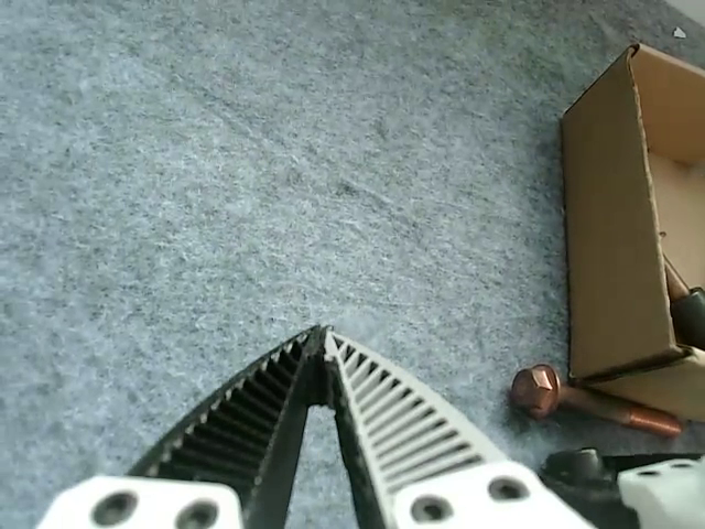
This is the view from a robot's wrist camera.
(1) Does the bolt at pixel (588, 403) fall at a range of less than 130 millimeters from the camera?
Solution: No.
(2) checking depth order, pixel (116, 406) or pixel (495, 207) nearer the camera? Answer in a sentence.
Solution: That would be pixel (116, 406).
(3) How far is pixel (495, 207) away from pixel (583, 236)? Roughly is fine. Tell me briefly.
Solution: Estimated: 39 millimeters.
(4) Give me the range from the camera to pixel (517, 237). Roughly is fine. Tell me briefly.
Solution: Approximately 226 millimeters.
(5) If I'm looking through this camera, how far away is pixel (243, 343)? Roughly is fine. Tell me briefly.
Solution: Depth: 171 millimeters.
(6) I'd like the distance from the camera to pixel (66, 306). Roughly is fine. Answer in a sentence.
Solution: It's about 161 millimeters away.
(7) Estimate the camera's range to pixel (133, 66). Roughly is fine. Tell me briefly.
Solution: 207 millimeters or so.
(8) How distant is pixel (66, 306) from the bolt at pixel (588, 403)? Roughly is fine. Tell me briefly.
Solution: Around 189 millimeters, point to point.
